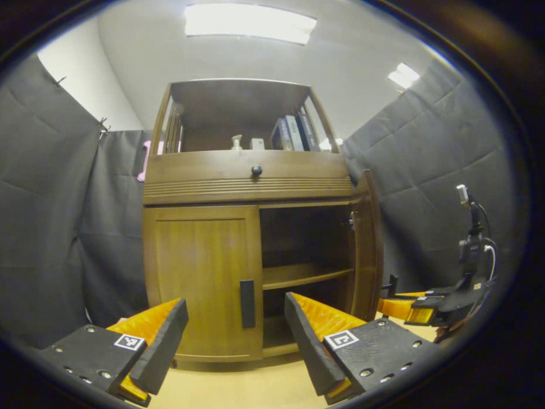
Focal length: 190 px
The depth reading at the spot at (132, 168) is 927mm.
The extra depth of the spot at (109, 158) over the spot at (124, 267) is 131mm.
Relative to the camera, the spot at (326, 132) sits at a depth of 646mm.
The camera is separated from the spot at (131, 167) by 924mm.
